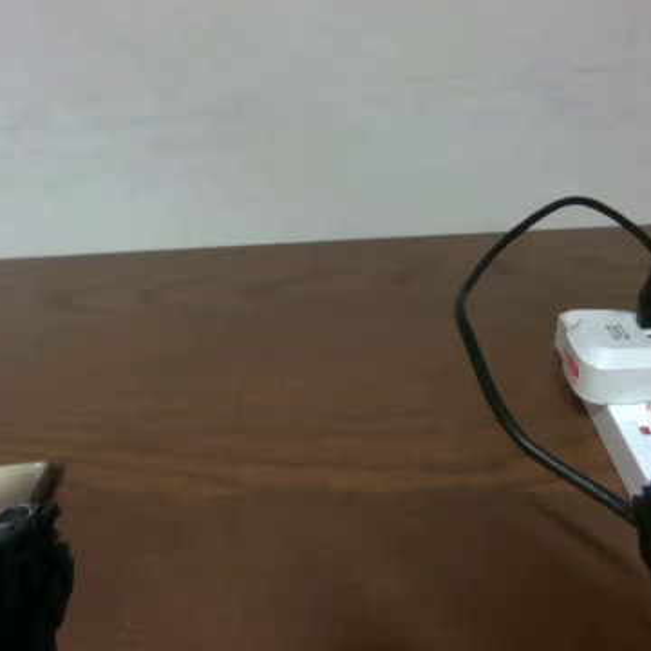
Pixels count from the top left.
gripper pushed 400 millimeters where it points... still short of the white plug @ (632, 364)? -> No
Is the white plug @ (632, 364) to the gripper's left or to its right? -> Right, no doubt.
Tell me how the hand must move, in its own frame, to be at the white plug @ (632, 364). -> The gripper should go 162 millimeters to the right, 79 millimeters down and 205 millimeters forward.
